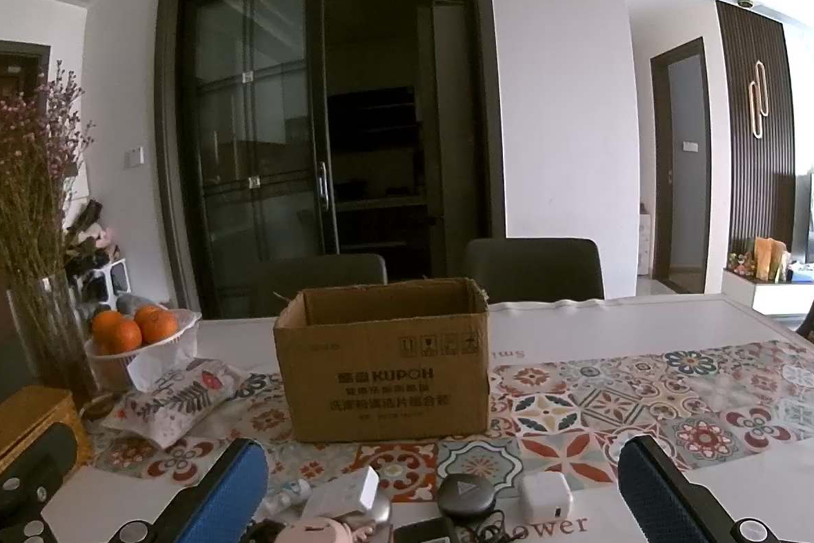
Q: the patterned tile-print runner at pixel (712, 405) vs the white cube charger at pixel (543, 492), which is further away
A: Between the white cube charger at pixel (543, 492) and the patterned tile-print runner at pixel (712, 405), the one that lies farther from the camera is the patterned tile-print runner.
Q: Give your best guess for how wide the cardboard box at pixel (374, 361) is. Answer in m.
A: Width-wise, the cardboard box at pixel (374, 361) comes in at 0.226 metres.
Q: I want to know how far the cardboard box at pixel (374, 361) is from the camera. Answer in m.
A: The estimated depth of the cardboard box at pixel (374, 361) from the camera is 0.445 metres.
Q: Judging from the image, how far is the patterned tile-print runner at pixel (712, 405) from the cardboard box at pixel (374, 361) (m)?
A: The patterned tile-print runner at pixel (712, 405) and the cardboard box at pixel (374, 361) sit about 0.445 metres from each other.
